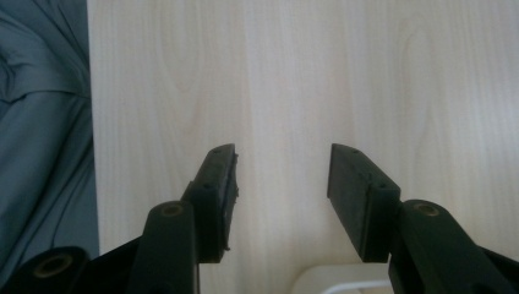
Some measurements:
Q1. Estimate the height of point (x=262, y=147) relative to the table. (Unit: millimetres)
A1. ~0 millimeters

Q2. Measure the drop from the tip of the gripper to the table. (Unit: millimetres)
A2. ~87 millimeters

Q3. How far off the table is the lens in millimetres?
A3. ~197 millimeters

